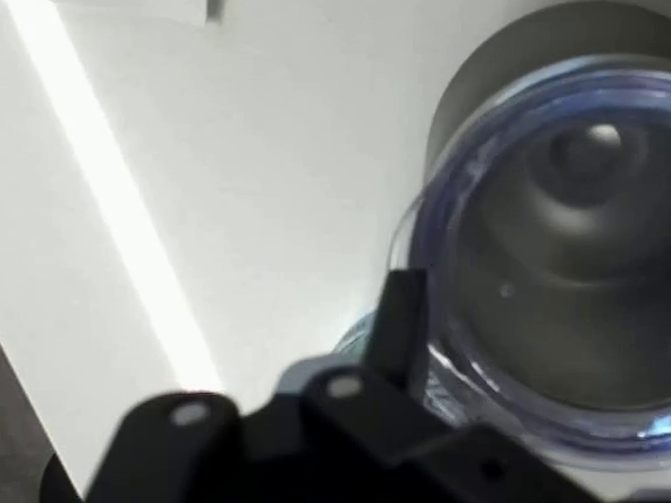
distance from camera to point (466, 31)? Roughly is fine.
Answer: I'd estimate 0.26 m.
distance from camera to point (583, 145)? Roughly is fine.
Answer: I'd estimate 0.24 m.
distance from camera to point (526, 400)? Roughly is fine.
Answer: I'd estimate 0.17 m.
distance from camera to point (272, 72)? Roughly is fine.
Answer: I'd estimate 0.28 m.
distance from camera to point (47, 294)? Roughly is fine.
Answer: I'd estimate 0.33 m.
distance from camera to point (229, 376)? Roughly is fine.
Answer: I'd estimate 0.33 m.
